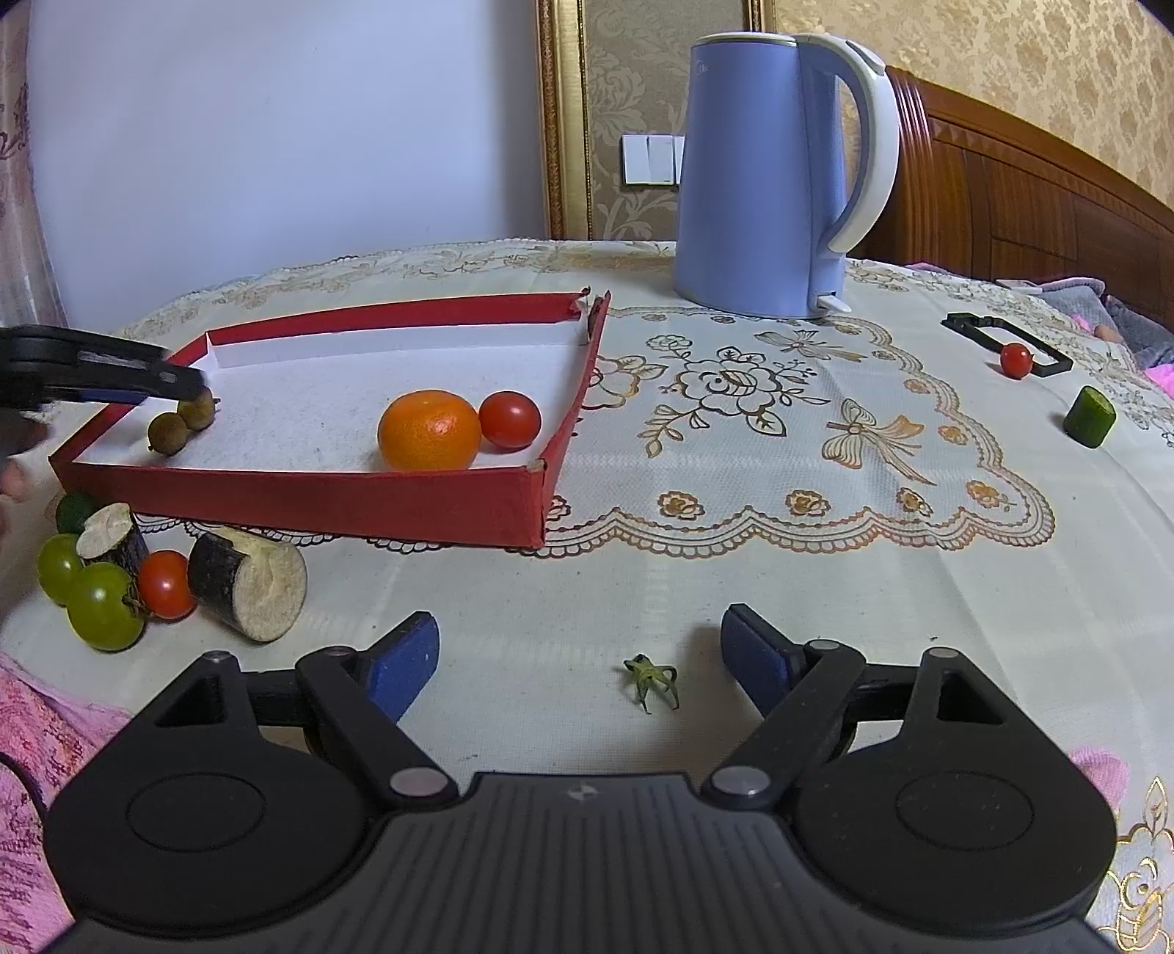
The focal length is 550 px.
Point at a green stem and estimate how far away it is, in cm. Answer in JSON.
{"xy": [650, 679], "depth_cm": 14.8}
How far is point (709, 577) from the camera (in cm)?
17.9
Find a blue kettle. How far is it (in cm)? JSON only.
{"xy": [771, 184], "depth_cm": 33.4}
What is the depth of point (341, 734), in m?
0.065
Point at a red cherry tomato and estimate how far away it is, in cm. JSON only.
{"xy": [511, 420], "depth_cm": 23.1}
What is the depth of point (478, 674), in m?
0.152
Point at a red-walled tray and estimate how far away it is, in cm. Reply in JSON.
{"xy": [331, 507], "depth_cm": 19.1}
